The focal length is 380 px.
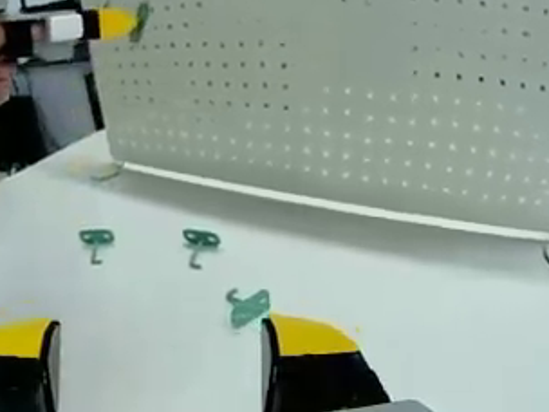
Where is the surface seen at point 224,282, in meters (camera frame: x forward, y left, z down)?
(0.380, 0.047, 0.078)

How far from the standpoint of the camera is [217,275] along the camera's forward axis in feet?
1.281

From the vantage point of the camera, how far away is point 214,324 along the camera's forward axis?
0.332 m

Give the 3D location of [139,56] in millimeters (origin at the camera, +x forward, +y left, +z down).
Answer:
(488, 186, -212)

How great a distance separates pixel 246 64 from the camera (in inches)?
17.26

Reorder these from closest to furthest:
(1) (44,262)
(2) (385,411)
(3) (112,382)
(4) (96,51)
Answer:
(2) (385,411)
(3) (112,382)
(1) (44,262)
(4) (96,51)

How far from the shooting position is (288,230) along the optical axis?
45.8 cm

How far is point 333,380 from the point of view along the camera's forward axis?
0.256 ft

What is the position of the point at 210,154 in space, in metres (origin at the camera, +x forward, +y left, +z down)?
(0.530, 0.090, -0.073)

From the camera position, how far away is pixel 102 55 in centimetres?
51.0

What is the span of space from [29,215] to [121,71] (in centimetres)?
26.2

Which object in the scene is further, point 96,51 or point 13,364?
point 96,51

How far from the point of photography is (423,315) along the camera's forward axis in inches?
13.13

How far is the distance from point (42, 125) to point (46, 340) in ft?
8.945

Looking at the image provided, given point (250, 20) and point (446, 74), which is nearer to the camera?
point (446, 74)

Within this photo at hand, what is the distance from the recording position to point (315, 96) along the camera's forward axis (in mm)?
430

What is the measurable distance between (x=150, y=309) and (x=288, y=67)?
30.2 centimetres

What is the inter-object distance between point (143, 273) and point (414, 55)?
36.9cm

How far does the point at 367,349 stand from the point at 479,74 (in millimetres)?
285

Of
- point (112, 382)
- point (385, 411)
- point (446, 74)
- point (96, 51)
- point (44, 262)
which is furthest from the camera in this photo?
point (96, 51)

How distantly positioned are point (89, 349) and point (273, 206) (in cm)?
29.0

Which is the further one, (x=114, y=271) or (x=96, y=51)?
(x=96, y=51)

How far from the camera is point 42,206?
49.5cm
